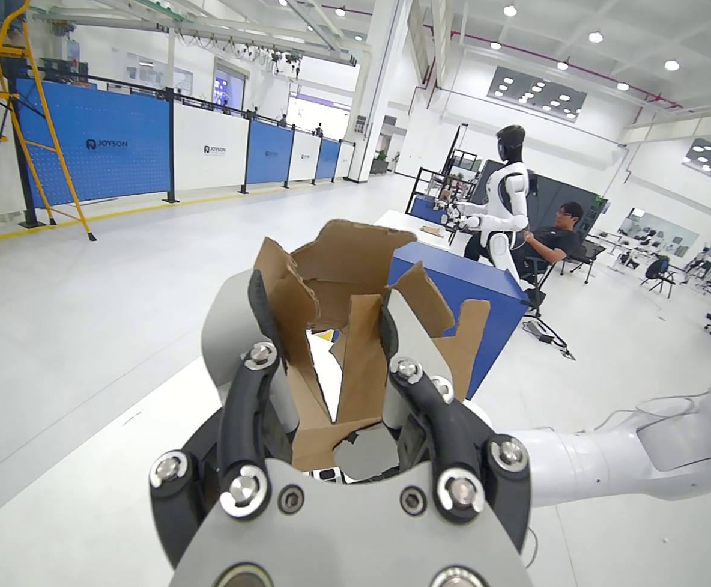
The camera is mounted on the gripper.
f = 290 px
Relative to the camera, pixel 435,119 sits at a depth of 685 centimeters.
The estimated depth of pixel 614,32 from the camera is 458 centimeters.
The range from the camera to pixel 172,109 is 293 centimeters.
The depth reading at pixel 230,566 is 5 centimeters.
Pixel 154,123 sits 278 centimeters from the camera.
